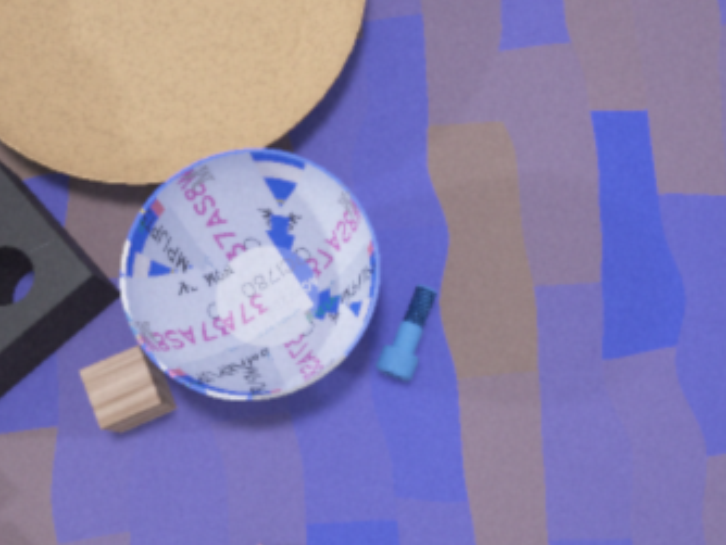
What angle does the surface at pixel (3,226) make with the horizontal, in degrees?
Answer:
0
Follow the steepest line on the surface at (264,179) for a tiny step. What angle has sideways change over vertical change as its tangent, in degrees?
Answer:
27
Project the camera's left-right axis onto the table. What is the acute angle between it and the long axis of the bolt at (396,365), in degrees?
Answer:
68
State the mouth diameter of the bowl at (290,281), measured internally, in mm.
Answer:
112
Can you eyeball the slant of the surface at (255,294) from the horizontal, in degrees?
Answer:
0
